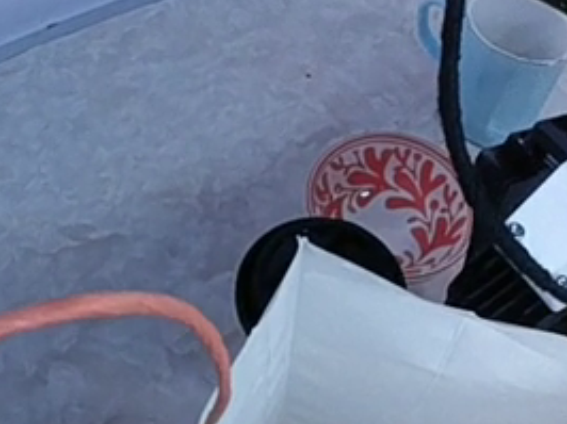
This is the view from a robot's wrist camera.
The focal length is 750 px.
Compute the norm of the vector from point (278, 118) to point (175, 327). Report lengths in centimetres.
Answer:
19.7 cm
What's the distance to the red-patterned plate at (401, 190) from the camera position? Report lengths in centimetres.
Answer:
53.8 cm
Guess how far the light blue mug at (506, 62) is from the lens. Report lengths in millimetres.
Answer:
503 mm
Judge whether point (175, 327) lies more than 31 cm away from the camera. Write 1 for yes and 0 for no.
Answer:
1
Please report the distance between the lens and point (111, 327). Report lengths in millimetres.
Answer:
488 mm
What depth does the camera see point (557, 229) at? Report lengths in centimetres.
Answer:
25.8 cm
